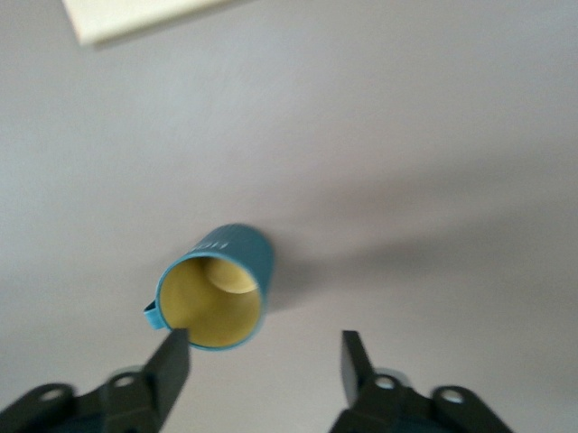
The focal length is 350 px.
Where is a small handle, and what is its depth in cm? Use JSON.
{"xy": [151, 311], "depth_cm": 29.4}
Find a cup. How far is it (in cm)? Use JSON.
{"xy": [211, 292], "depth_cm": 34.7}
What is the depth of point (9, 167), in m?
0.35
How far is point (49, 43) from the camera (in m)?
0.32
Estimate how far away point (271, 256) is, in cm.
34.5
